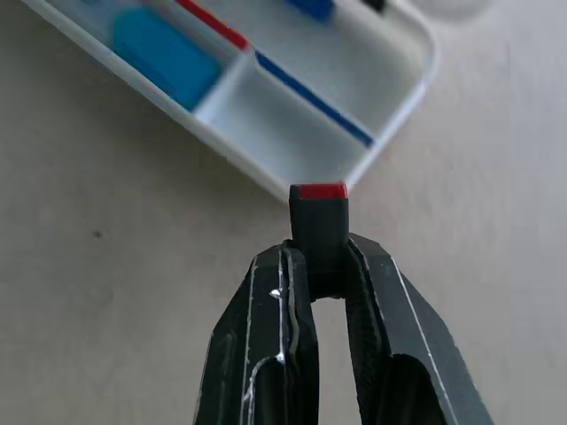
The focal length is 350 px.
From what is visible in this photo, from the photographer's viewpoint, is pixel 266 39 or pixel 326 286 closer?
pixel 326 286

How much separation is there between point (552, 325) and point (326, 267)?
0.13 metres

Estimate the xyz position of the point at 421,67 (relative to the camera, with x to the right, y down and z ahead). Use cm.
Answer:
(6.2, -6.4, 15.0)

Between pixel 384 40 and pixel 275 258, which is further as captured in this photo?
pixel 384 40

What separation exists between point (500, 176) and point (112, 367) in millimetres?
184

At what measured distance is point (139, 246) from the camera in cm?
14.5

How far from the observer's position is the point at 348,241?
9.0 cm

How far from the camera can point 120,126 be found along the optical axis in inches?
5.79

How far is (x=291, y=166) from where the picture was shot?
0.14m

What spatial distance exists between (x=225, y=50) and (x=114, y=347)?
131 mm

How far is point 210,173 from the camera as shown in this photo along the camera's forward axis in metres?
0.15

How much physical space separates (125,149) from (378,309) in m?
0.13

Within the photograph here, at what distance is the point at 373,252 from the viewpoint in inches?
3.26

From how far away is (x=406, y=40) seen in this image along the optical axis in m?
0.15

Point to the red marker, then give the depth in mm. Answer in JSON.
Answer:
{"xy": [318, 222], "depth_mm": 87}

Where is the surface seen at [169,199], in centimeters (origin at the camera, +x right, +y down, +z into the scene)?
(-4.6, -0.6, 14.6)

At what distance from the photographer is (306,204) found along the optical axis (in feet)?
0.29
